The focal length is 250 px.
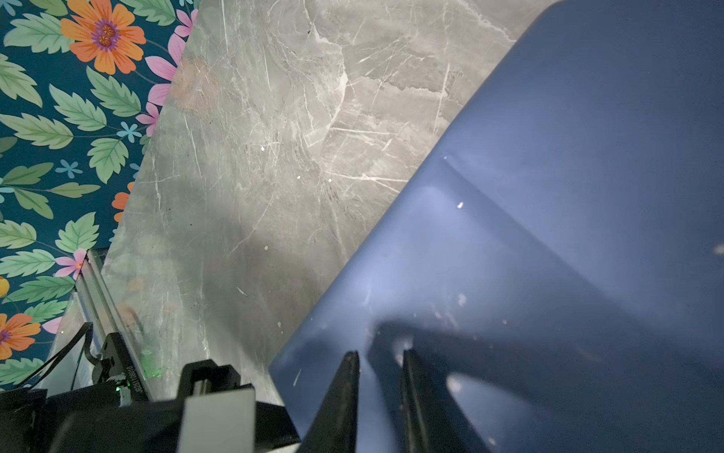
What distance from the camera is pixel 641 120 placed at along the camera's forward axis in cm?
7.4

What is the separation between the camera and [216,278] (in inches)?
11.30

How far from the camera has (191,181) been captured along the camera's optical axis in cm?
34.7

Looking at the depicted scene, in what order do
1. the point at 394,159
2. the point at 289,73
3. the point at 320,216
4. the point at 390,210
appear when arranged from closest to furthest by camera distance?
1. the point at 390,210
2. the point at 394,159
3. the point at 320,216
4. the point at 289,73

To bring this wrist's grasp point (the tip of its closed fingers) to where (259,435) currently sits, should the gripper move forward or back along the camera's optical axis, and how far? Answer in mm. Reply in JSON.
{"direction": "forward", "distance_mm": 37}

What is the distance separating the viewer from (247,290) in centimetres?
26.0

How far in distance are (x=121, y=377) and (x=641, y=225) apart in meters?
0.521

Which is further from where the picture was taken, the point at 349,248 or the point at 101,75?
the point at 101,75

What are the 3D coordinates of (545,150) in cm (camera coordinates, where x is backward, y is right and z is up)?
(-8.4, 5.5, 2.1)

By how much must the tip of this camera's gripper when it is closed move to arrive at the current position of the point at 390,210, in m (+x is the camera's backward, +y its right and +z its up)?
(-0.014, 0.006, 0.054)

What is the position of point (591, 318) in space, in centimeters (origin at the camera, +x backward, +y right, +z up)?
(-7.3, 6.1, -2.7)

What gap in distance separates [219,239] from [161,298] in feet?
0.445

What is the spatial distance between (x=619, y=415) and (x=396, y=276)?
72 mm

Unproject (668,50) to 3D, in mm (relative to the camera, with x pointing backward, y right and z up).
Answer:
(-75, 86, 47)

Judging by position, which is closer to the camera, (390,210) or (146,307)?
(390,210)

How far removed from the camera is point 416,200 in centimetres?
10.2

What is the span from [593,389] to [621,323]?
0.74 inches

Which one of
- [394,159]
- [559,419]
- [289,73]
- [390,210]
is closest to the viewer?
[559,419]

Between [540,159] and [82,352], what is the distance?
628 millimetres

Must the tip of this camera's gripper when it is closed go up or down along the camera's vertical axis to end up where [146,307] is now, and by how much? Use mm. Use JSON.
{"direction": "down", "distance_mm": 66}

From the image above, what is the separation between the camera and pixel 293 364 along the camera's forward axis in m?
0.118

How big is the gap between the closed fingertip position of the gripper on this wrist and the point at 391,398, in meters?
0.014

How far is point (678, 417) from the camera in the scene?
64mm

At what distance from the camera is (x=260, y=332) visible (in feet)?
0.793

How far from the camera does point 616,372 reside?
0.069 metres

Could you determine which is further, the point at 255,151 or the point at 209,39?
the point at 209,39

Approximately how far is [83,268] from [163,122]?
321 millimetres
